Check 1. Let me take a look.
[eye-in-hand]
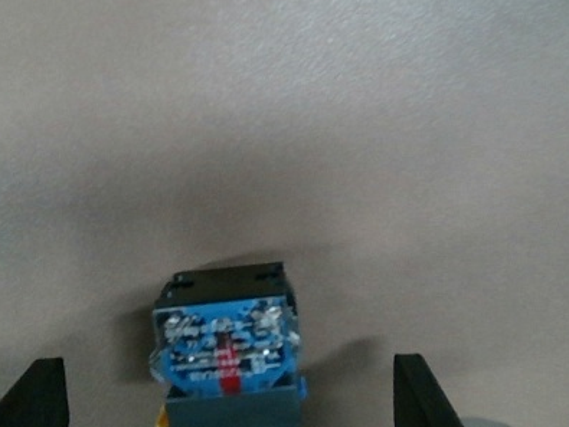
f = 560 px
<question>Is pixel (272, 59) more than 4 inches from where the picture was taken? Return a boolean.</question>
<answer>true</answer>
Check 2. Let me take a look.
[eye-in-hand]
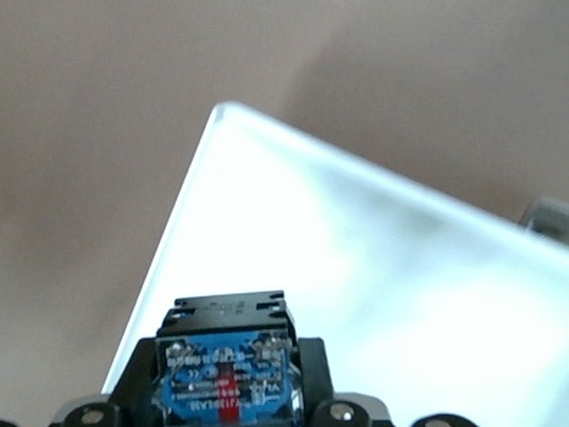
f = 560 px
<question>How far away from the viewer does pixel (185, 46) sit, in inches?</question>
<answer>12.5</answer>
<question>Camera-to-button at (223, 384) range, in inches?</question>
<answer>5.4</answer>
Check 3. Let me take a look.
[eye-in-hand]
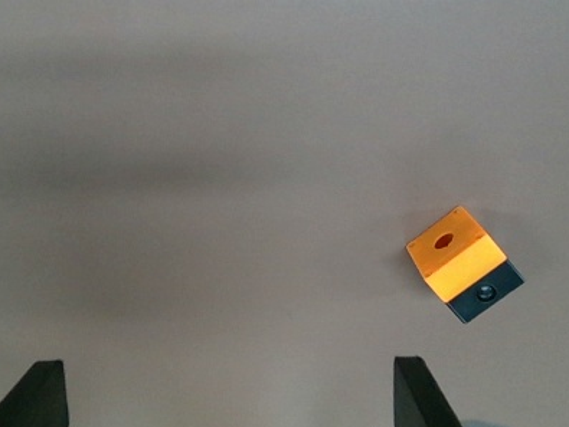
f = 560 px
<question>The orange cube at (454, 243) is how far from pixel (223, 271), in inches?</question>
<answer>9.3</answer>
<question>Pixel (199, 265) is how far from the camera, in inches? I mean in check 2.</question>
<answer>12.4</answer>
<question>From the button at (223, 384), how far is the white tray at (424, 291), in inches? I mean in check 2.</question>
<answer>7.4</answer>
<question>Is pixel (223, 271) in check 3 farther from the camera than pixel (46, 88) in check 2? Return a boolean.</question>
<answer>true</answer>
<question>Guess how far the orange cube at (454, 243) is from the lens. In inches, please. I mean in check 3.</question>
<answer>21.1</answer>
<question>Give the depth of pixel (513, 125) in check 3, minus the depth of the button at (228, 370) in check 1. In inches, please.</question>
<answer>16.2</answer>
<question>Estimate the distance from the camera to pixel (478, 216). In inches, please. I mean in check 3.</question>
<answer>23.0</answer>
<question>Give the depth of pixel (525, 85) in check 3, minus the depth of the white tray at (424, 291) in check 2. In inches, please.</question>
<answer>9.0</answer>
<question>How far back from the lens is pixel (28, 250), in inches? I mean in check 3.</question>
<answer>22.9</answer>
